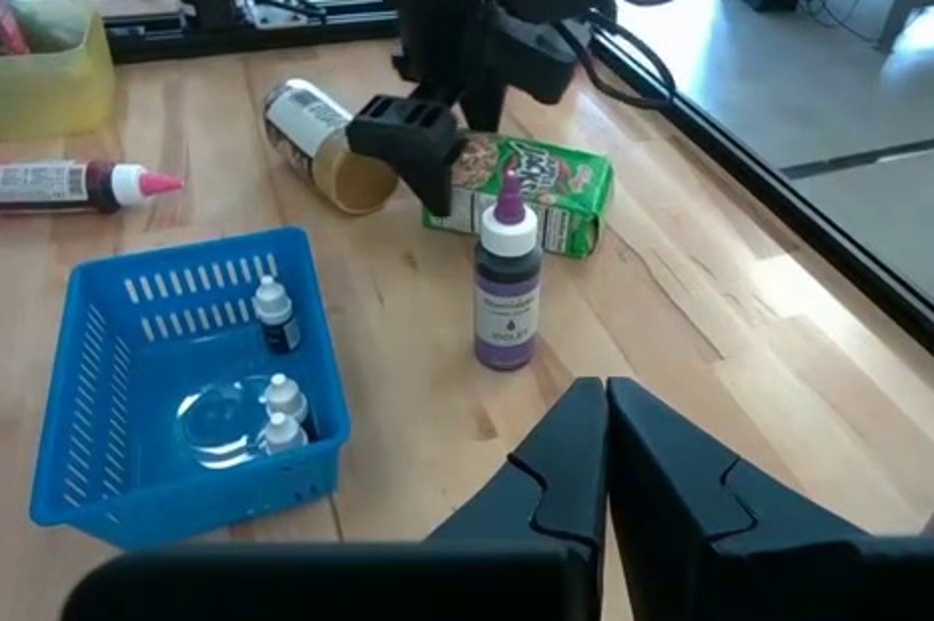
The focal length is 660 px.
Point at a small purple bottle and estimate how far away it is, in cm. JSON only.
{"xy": [508, 253], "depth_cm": 31.8}
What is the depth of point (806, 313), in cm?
42.5
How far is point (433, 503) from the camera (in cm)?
30.8
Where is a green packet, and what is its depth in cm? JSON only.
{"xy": [566, 175], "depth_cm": 45.3}
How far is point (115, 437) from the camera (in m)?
0.303
